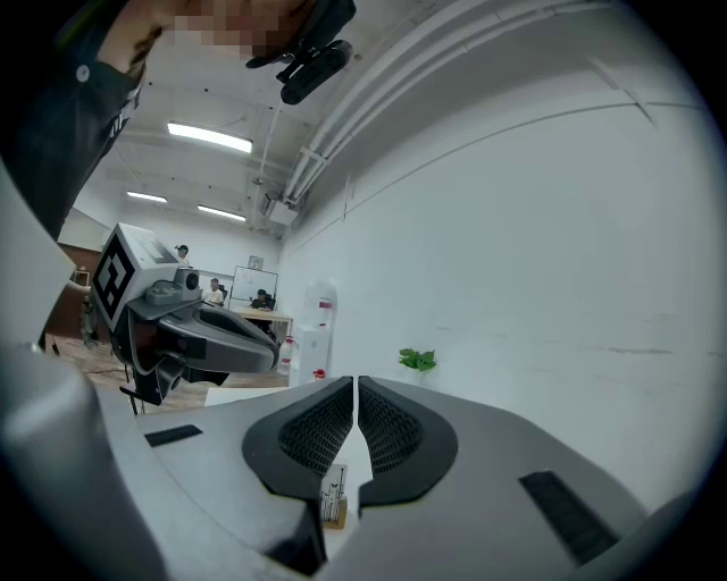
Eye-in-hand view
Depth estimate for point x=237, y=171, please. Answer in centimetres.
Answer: 226.6 cm
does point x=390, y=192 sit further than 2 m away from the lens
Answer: Nope
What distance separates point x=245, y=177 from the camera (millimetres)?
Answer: 2420 mm
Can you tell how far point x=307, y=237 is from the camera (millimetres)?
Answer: 2502 mm
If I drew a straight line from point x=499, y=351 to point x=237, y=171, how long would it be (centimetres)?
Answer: 395.7 cm
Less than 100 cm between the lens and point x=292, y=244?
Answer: Nope
